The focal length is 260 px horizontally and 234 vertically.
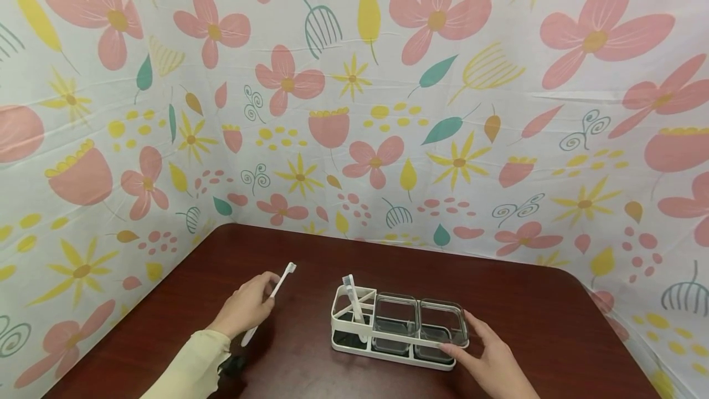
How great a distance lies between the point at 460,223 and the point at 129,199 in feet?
2.282

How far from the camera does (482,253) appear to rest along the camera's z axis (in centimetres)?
71.0

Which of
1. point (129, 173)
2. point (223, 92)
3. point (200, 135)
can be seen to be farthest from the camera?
point (200, 135)

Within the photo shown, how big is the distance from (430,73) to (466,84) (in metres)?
0.065

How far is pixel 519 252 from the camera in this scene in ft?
2.248

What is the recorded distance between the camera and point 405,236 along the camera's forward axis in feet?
2.397

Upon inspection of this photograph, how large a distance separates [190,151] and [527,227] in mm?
837

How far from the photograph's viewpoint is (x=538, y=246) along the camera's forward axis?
661 millimetres

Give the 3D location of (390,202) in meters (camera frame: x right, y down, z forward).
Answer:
(0.115, 0.006, 0.659)

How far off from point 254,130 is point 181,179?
8.35 inches

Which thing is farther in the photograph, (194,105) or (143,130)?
(194,105)

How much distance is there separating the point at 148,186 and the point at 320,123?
366mm

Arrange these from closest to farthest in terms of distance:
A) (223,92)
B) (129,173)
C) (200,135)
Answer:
(129,173) → (223,92) → (200,135)

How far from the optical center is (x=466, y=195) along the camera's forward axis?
586mm

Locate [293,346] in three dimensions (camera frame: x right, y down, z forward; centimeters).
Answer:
(-9.9, 31.3, 50.5)

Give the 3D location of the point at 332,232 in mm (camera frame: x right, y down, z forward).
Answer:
(-35, 108, 778)

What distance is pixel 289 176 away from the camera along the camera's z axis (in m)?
0.662

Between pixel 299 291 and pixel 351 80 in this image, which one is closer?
pixel 351 80

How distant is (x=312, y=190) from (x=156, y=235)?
0.356 meters

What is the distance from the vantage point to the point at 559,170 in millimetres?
503

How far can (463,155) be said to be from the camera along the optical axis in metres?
0.528

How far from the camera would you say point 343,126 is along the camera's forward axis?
0.544 m

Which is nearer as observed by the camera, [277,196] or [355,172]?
[355,172]
